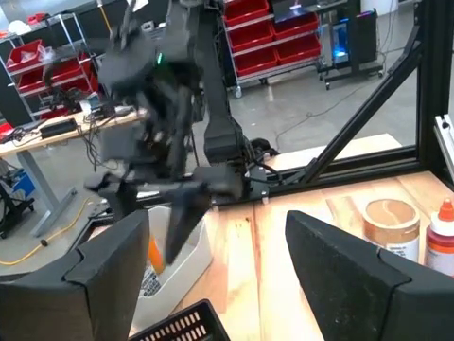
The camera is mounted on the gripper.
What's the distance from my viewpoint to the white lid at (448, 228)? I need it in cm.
34.1 cm
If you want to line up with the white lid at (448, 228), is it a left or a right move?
Right
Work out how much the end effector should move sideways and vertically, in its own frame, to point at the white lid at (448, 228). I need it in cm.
Right 27.9 cm, down 12.0 cm
